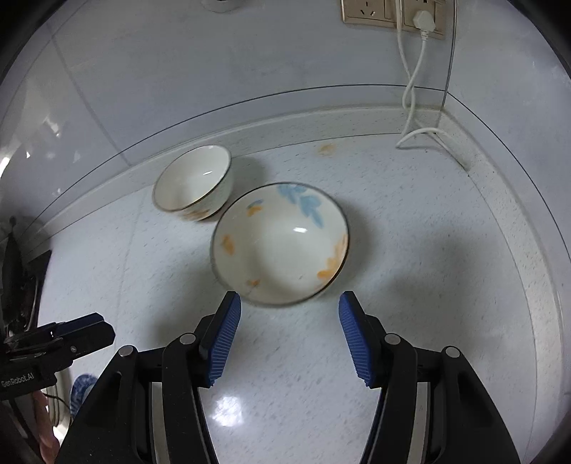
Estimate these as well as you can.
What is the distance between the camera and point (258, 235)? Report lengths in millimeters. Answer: That's 226mm.
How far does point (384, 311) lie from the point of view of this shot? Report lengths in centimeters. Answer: Close to 17.9cm.
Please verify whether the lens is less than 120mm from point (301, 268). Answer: no
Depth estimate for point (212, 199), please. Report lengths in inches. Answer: It's 8.8in away.
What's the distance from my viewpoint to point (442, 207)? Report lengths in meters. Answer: It's 0.218m away.
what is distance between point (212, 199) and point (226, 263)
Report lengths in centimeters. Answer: Estimated: 7.8cm.
